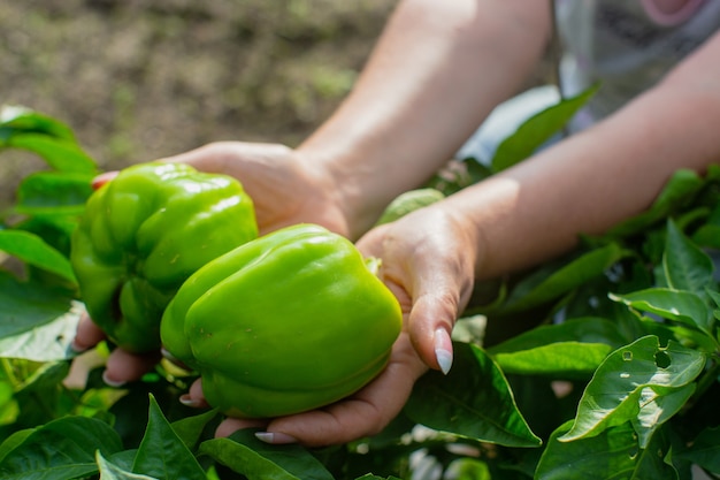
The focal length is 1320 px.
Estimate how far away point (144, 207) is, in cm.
64.2
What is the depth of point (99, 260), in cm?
64.8
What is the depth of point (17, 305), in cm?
67.9
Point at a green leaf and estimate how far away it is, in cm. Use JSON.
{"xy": [633, 383], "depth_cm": 53.5}
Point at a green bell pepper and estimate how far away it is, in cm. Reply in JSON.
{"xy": [283, 324], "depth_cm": 56.9}
